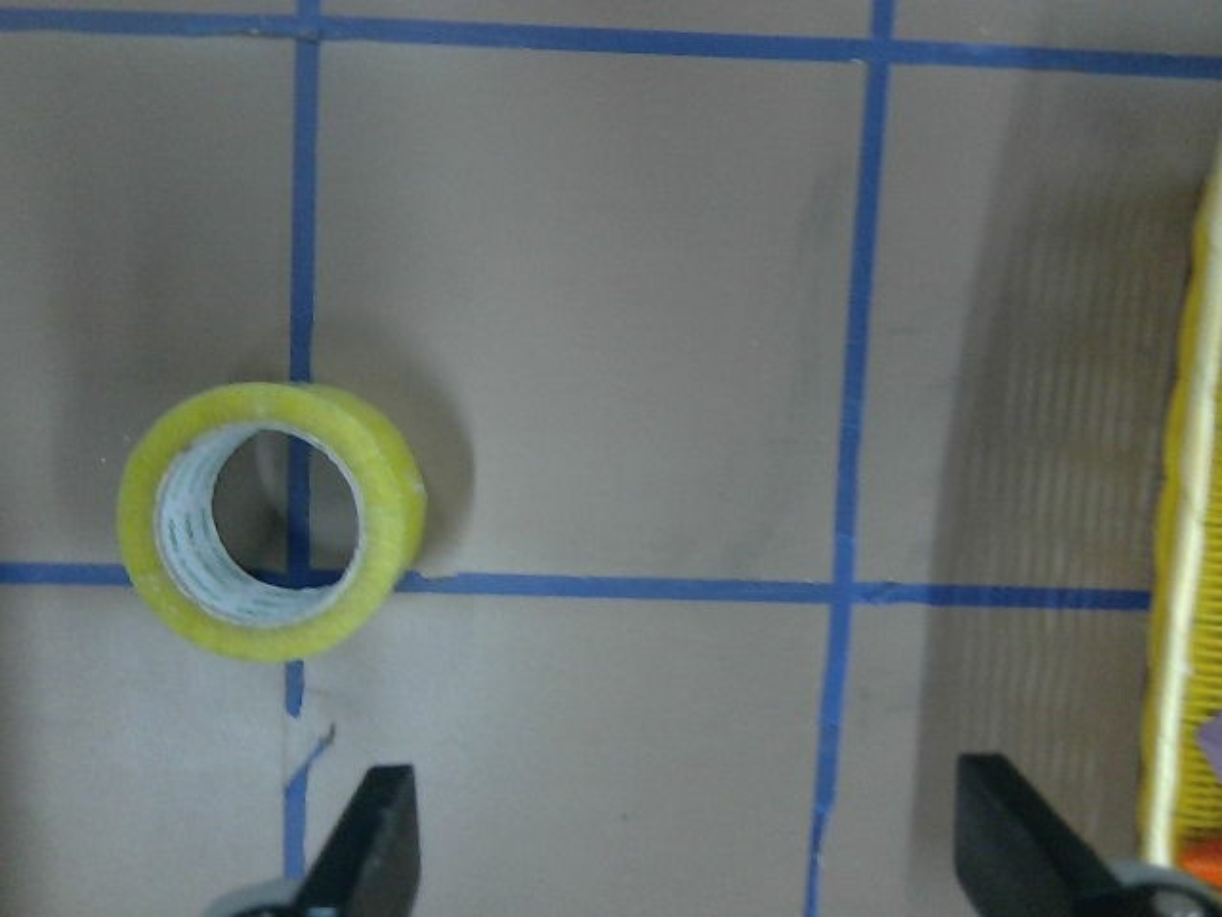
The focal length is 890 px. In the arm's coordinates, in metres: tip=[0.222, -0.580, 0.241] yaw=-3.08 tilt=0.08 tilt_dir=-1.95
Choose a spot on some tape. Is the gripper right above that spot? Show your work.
Tape: pixel (231, 612)
Where the gripper would land: (629, 575)
Offset right in the picture ≈ -0.159 m
Offset up in the picture ≈ -0.003 m
Picture right, in the arm's axes = (cos(yaw), sin(yaw)) = (cos(-3.08), sin(-3.08)) = (-0.998, -0.062)
Picture up, in the arm's axes = (-sin(yaw), cos(yaw)) = (0.062, -0.998)
Move = offset right × picture right + offset up × picture up = -0.159 × (-0.998, -0.062) + (-0.003) × (0.062, -0.998) = (0.158, 0.013) m
Goal = tip + move = (0.222, -0.580) + (0.158, 0.013) = (0.380, -0.567) m
Distance to move = √(0.158² + 0.013²) = 0.159 m
Lined up (within 0.02 m)? 0.159 ≥ 0.02, so no
